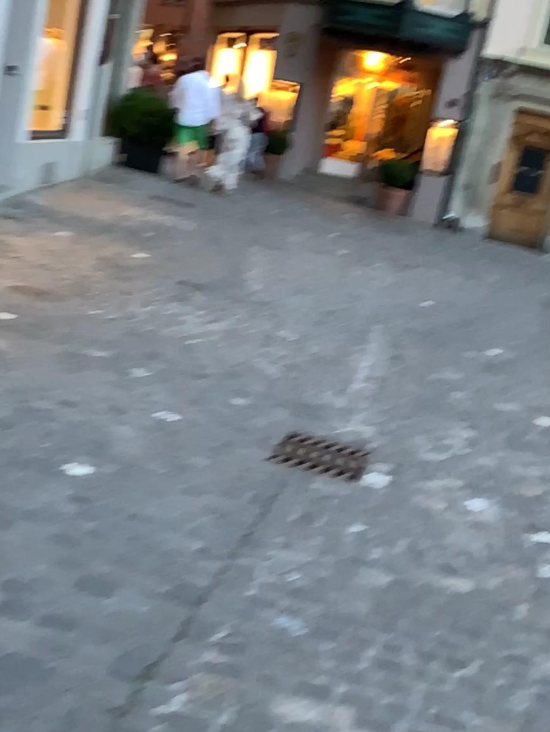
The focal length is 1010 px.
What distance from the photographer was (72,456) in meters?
3.46

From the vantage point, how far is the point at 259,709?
225 cm

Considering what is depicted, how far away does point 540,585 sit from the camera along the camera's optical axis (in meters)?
3.18

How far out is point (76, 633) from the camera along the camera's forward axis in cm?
240

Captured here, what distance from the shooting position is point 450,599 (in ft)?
9.72

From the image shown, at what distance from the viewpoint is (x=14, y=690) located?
214 cm

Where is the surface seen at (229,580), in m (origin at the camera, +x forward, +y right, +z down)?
(2.85, -0.13, 0.61)

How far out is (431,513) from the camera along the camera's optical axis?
367cm

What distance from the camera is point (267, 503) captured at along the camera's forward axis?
3.45 metres

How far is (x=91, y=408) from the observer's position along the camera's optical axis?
13.1ft
